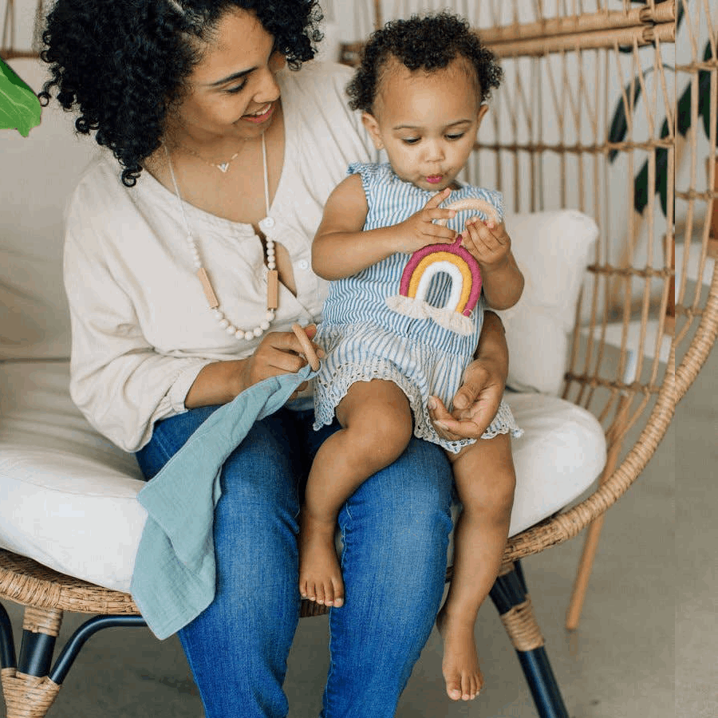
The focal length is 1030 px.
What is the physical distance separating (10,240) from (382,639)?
92 centimetres

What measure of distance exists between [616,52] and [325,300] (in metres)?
0.62

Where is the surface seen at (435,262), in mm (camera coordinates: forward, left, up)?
(1293, -96, 120)

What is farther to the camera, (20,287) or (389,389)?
(20,287)

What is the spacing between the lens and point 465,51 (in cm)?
132

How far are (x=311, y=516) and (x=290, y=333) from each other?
0.72 ft

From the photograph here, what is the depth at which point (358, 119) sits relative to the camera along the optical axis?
1553mm

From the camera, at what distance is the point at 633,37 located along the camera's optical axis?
1545mm

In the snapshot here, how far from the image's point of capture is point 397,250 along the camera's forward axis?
1.26m

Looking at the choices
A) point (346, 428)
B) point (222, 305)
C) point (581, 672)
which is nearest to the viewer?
point (346, 428)

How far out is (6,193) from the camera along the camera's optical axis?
5.39ft

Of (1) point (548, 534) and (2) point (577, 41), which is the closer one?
(1) point (548, 534)

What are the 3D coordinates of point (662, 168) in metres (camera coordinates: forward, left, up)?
(2.03, -0.60, 0.37)

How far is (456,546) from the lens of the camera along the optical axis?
1251 millimetres

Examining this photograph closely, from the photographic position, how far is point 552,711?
1438mm

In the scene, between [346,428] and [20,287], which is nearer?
[346,428]

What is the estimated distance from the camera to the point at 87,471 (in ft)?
4.09

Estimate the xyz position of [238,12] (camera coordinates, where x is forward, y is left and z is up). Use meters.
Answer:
(1.28, 0.15, 0.43)

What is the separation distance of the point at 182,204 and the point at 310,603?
0.57 metres

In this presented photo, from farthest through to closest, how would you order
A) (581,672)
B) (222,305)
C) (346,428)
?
1. (581,672)
2. (222,305)
3. (346,428)

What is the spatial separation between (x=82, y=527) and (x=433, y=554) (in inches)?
15.5

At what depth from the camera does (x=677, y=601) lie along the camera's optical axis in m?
1.97

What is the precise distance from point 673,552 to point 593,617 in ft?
1.00
